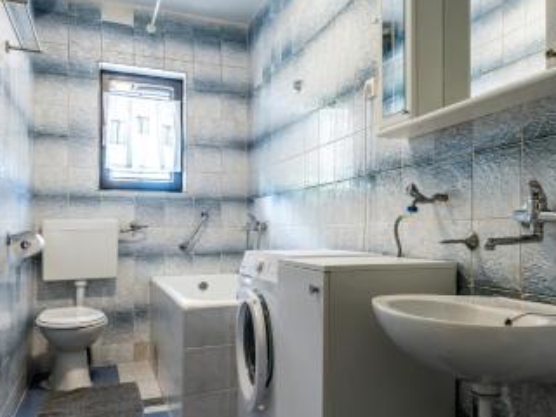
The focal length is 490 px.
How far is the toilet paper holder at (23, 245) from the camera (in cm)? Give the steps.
Endpoints: (7, 244), (44, 244)
Physical size: about 20.9 cm
Size in the image = 44 - 7 = 37 px
Distance from the camera = focal length * physical size / size in the image = 490 * 20.9 / 37 = 276.8 cm
